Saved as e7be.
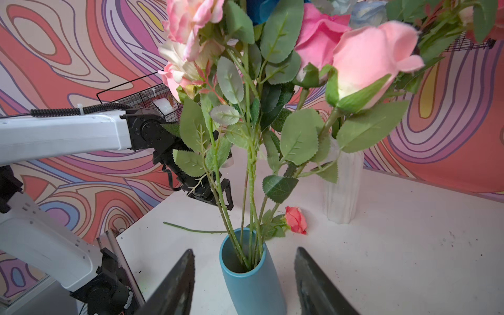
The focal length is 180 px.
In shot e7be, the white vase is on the right.
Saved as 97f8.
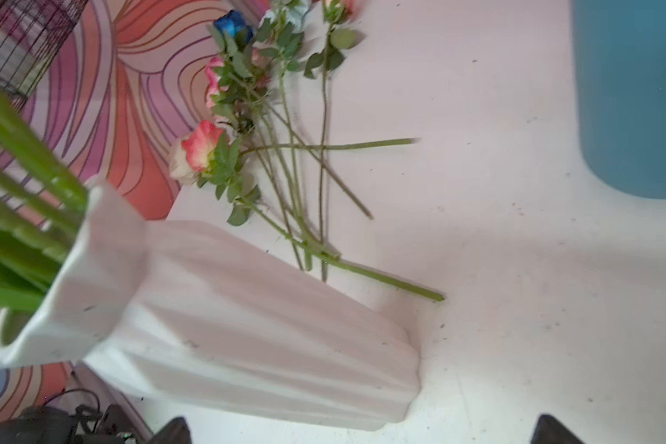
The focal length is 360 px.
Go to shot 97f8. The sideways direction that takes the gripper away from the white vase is right.
